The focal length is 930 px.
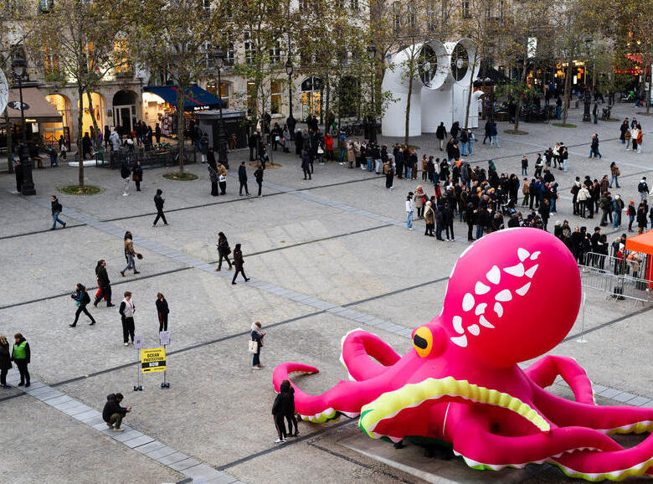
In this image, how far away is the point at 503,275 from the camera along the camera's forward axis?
15008 millimetres

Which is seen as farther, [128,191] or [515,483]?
[128,191]

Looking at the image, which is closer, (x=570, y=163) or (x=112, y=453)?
(x=112, y=453)

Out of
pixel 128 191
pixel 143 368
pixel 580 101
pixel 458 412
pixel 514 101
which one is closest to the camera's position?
pixel 458 412

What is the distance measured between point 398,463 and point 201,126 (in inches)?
1327

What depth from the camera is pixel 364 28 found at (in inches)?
2352

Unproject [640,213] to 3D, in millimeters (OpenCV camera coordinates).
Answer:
(11376, -1018, 33656)

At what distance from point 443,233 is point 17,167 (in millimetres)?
17289

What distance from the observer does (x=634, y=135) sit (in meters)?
51.1

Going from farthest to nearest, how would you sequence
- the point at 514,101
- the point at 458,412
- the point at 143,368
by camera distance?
the point at 514,101 → the point at 143,368 → the point at 458,412

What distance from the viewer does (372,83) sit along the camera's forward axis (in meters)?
49.1

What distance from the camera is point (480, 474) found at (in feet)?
52.5

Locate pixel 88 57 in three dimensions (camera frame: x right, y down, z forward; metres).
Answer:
(-10.40, -8.06, 40.50)

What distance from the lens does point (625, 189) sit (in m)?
42.3

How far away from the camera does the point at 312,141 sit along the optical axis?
46.8 meters

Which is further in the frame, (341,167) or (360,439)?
(341,167)

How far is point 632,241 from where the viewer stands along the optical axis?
27.2 m

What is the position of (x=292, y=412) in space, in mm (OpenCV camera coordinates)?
(-629, 3160, 17203)

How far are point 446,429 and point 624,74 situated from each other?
2281 inches

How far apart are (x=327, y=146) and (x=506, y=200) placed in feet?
38.8

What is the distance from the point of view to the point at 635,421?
1664cm

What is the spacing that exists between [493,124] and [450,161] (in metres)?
5.25

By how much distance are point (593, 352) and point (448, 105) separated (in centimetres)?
3392
